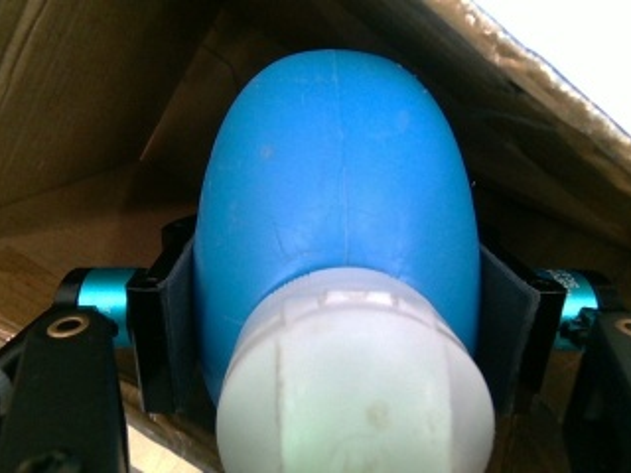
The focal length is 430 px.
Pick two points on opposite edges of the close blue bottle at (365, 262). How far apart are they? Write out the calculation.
True size ≈ 5.9 cm
Edge pixels: (195, 278), (478, 253)
Size in pixels = √((478 − 195)² + (278 − 253)²) = 284 px
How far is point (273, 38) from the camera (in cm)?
22.3
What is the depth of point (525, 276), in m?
0.083
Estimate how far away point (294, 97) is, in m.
0.090
